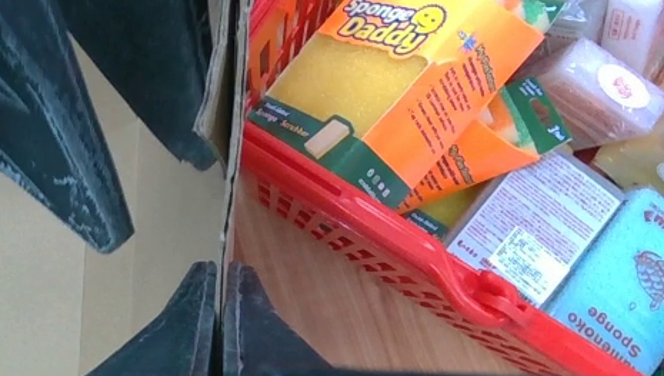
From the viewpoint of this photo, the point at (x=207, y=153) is 0.148 meters away.
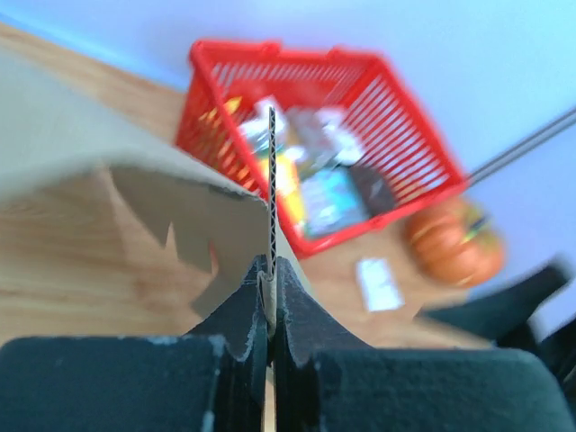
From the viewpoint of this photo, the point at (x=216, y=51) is 0.521 meters away.
